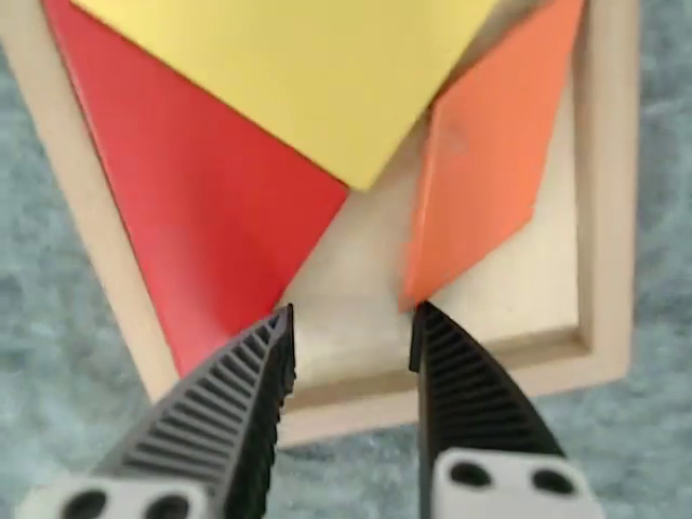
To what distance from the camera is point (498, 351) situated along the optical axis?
0.128m

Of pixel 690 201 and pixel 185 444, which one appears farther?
pixel 690 201

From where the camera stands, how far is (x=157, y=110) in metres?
0.095

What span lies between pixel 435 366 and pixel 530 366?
35 mm

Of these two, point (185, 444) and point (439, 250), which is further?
point (439, 250)

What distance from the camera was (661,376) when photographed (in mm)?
133

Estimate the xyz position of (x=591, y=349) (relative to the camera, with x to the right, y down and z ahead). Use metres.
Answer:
(0.063, 0.023, 0.120)

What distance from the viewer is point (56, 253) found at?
0.389 ft

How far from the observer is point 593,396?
0.441ft

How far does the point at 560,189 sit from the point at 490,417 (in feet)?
0.183

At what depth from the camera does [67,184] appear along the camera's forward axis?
9.9cm

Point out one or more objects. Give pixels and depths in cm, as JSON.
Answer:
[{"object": "orange parallelogram", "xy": [487, 162], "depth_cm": 10.4}, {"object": "yellow triangle", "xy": [304, 76], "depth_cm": 9.2}, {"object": "red triangle", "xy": [196, 207], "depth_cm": 10.2}, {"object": "square wooden tray", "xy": [606, 216], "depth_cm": 10.9}]

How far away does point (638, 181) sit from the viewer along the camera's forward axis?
11.4 centimetres

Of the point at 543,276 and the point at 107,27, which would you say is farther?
the point at 543,276

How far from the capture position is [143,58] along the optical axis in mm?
91

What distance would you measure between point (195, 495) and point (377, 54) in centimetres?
7.8

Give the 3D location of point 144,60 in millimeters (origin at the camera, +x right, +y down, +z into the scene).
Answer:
(-35, -36, 91)

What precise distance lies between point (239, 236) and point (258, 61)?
0.035 metres
